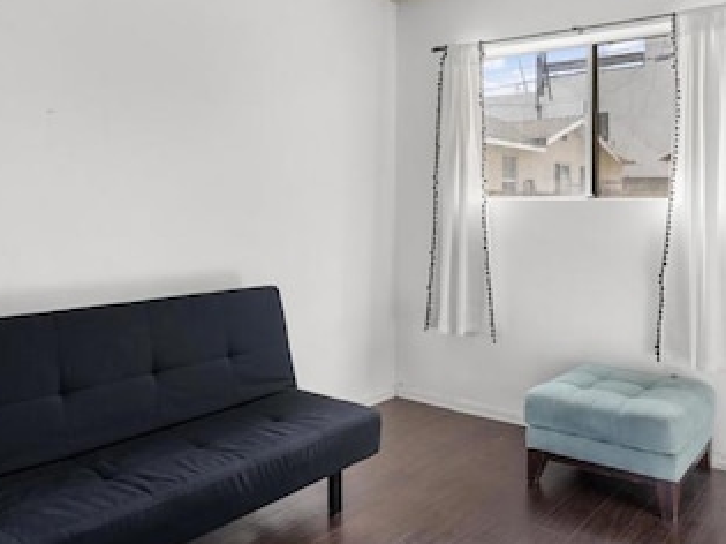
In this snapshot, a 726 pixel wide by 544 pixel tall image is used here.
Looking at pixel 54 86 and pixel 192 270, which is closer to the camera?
pixel 54 86

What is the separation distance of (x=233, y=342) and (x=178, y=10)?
4.93 feet

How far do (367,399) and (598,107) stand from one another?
85.7 inches

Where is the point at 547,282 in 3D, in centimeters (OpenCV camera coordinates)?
(102, 5, 372)

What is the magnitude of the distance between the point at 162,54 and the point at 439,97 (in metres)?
1.70

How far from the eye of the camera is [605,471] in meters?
2.88

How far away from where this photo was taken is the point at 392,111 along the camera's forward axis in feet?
14.0

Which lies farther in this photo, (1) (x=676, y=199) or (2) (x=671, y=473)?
(1) (x=676, y=199)

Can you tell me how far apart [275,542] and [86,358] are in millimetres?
951

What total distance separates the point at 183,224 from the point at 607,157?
216cm

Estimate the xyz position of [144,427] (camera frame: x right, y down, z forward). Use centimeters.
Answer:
(-79, 55, 265)

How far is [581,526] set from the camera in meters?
2.70

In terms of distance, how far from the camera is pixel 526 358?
3.84m

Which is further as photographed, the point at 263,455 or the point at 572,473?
the point at 572,473

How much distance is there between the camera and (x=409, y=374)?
439 cm

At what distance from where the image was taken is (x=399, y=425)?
154 inches

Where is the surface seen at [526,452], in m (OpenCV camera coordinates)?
(0.78, 0.84, 3.30)

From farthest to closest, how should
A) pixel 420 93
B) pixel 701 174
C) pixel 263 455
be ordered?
1. pixel 420 93
2. pixel 701 174
3. pixel 263 455

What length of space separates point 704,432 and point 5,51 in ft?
10.4

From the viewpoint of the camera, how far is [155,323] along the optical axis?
9.10ft

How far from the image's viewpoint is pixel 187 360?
2.84 metres

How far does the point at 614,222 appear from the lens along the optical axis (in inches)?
136

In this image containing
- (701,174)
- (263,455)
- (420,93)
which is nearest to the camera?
(263,455)
